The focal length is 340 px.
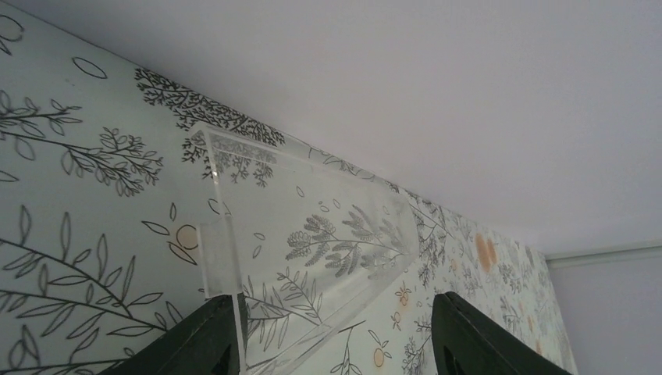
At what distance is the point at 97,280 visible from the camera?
0.252 feet

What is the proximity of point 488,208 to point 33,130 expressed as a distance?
0.31 metres

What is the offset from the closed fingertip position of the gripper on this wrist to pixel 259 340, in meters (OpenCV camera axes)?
(-0.025, 0.014, 0.011)

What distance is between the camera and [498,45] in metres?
0.11

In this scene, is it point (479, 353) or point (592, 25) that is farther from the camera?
point (592, 25)

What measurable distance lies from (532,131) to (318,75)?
0.381 ft

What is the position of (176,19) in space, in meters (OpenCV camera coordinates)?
(-0.041, -0.044, 0.088)

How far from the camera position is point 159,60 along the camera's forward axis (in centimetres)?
10.0

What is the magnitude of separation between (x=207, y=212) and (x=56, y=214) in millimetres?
38

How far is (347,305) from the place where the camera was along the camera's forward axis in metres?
0.15

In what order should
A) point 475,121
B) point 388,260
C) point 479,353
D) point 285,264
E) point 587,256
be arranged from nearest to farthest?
1. point 479,353
2. point 285,264
3. point 475,121
4. point 388,260
5. point 587,256

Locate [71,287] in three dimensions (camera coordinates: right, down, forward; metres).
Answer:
(-0.057, 0.022, 0.073)

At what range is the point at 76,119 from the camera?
8.2 cm

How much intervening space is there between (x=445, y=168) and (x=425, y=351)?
10.6 centimetres

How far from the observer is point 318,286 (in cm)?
13.5

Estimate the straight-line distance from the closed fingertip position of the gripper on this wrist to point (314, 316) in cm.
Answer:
3.8

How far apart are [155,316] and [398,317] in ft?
0.42

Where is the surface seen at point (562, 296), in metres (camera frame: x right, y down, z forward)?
(0.508, 0.242, 0.738)

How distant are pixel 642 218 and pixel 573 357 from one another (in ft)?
1.36

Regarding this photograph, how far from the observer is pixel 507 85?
0.13 metres

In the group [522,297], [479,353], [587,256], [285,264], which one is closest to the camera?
[479,353]

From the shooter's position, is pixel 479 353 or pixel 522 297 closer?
pixel 479 353

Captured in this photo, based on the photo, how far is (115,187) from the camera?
0.279 feet

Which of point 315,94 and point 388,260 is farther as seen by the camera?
point 388,260

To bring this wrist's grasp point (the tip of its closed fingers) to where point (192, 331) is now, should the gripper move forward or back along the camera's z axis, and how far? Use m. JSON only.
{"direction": "back", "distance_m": 0.028}

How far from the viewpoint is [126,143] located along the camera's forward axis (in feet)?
0.30

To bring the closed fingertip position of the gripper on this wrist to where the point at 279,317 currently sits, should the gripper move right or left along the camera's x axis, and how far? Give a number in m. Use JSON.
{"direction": "left", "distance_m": 0.020}
